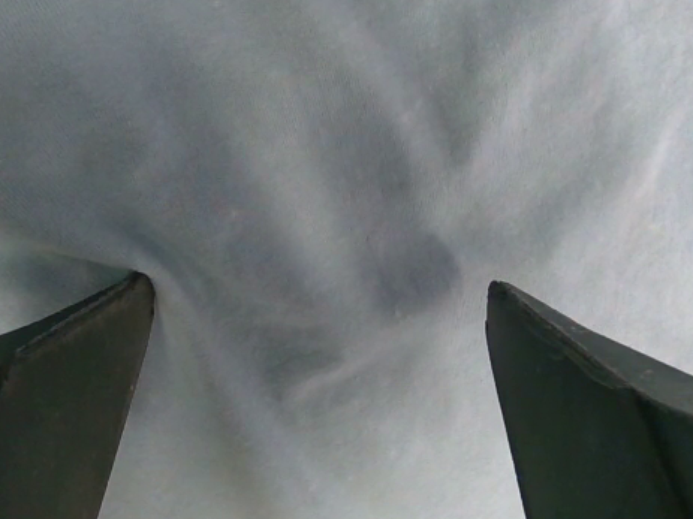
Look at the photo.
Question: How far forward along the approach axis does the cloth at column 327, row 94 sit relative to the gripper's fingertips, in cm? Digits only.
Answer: 3.7

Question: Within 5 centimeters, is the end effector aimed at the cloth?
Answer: yes

